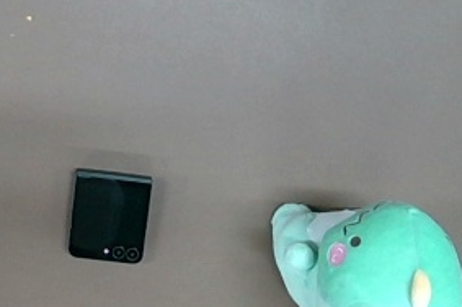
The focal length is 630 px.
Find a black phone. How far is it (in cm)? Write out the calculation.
Position in the image: (110, 200)
Endpoints: (103, 260), (114, 173)
Apparent size = sqrt((114 - 103)^2 + (260 - 173)^2) = 88 px
Physical size: about 8.4 cm
Distance = focal length * physical size / apparent size = 630 * 8.4 / 88 = 60.1 cm
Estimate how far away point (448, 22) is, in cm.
57.7
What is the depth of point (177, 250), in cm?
60.5
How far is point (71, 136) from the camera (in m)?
0.588
